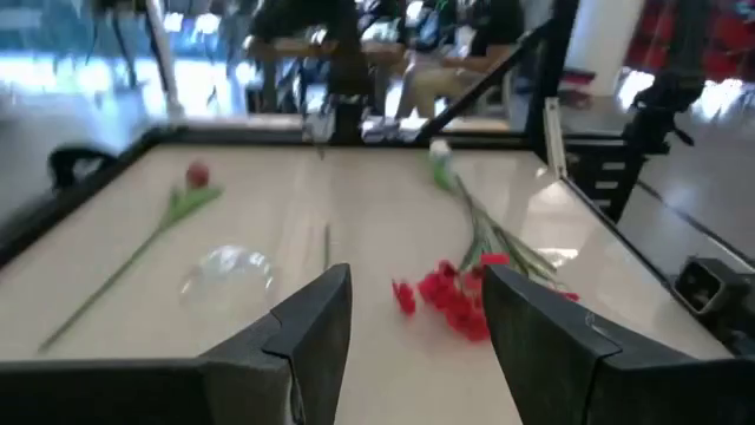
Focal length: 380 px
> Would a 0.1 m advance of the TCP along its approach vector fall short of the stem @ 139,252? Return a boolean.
true
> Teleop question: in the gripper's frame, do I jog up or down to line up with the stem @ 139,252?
down
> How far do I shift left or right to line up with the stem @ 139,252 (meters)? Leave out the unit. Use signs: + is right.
-0.293
